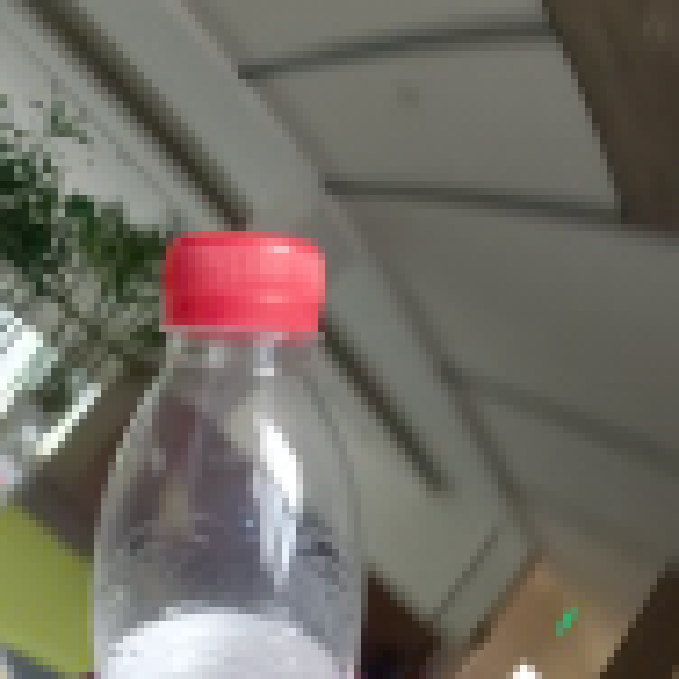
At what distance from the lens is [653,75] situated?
2268mm

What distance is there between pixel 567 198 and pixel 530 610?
23.946 ft

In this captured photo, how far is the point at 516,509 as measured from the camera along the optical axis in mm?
7980

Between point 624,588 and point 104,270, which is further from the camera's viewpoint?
point 624,588

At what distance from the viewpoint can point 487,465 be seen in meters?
7.438

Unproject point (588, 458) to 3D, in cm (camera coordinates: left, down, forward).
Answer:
(-238.7, 102.7, 556.0)

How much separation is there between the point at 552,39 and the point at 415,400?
5.193 meters

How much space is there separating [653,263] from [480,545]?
6.840m

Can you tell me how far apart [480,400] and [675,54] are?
4483mm

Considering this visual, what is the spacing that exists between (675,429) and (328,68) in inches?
136.31

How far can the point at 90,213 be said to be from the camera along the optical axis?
12.134 feet

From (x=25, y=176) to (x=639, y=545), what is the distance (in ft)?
21.970

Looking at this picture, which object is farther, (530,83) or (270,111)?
(270,111)

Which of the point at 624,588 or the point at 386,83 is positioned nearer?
the point at 386,83

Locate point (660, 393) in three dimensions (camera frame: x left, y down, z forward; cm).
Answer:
(-231.9, 29.9, 407.0)

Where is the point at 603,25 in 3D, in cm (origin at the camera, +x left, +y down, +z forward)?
(-117.2, -134.4, 224.3)

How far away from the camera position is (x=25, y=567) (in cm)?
103.8

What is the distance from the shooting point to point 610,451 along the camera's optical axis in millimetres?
5171

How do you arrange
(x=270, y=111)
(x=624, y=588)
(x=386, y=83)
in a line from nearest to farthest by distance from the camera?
(x=386, y=83)
(x=270, y=111)
(x=624, y=588)

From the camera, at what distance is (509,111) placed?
3102 millimetres

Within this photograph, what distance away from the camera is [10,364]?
4972 millimetres

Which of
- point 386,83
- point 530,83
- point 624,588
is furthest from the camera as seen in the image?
point 624,588

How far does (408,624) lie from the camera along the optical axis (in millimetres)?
7612
